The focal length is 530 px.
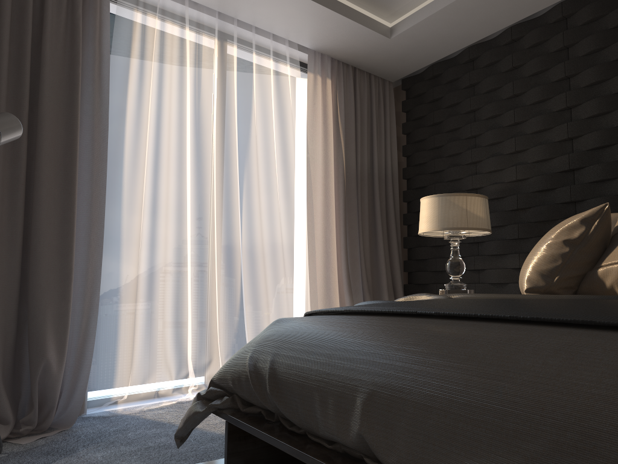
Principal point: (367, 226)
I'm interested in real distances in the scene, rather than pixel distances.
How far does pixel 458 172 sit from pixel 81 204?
101 inches

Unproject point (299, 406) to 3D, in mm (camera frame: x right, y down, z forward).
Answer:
(-188, 491, 1454)

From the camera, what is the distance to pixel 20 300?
8.50 ft

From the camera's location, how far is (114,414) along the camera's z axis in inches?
111

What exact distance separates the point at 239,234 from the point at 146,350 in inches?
35.5

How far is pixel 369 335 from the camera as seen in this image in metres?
1.40

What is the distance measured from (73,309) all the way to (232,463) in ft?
4.95

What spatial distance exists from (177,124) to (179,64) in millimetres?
386

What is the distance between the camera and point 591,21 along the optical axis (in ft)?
10.7

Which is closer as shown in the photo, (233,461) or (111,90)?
(233,461)

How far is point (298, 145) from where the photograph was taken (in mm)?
4007

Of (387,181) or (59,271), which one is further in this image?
(387,181)

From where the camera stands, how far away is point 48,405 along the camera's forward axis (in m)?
2.48

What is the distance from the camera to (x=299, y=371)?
1490mm

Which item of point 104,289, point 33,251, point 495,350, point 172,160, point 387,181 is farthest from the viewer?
point 387,181

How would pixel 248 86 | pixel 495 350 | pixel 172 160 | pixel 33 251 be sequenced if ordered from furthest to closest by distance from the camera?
pixel 248 86, pixel 172 160, pixel 33 251, pixel 495 350

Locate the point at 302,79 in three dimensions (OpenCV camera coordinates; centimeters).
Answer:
(-56, -127, 460)

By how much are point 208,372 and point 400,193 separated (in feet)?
7.47

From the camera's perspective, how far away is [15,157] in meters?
2.59

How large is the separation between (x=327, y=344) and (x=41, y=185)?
1.94 meters

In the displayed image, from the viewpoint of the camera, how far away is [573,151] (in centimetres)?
332

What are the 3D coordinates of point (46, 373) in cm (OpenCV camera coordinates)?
(-149, 68, 246)

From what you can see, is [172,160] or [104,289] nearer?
[104,289]
